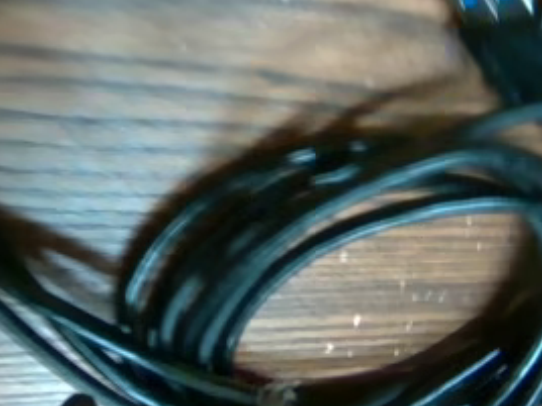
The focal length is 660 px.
What distance separates the surface at (237, 308) from the camera, in centimetres?

approx. 14.7 cm

How far away from the viewer does the surface at (454, 194) sit, in centimetres?

approx. 14.6 cm

How far into the scene is the surface at (474, 205), counting from the camera, in centimetres?

approx. 14.6 cm

Of the two, the surface at (338, 328) and the surface at (185, 29), which one is farther back?

the surface at (338, 328)

